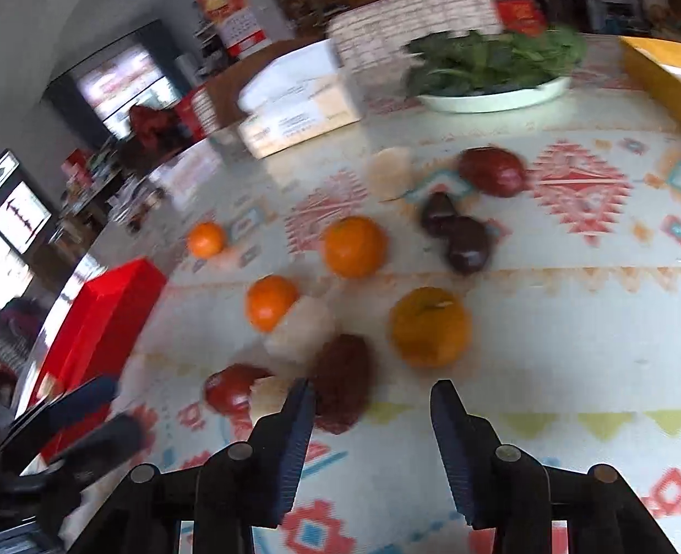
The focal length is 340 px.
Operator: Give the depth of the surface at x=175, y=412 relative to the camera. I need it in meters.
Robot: About 0.194 meters
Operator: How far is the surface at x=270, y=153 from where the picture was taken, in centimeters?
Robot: About 40.3 centimeters
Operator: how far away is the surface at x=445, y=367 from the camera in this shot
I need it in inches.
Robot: About 5.3 inches
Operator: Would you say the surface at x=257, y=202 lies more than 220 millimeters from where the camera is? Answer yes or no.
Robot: Yes
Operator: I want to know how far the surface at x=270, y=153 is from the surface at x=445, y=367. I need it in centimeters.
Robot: About 35.7 centimeters
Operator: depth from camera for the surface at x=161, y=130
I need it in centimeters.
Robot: About 306.4 centimeters
